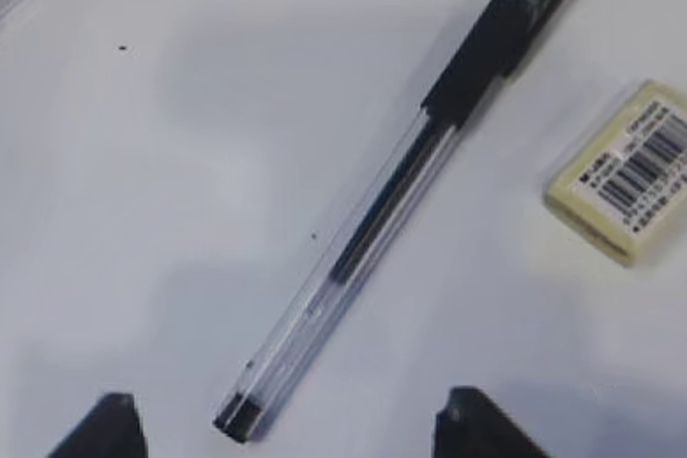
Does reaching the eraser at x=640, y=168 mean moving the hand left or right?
right
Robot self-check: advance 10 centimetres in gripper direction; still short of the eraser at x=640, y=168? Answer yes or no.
no
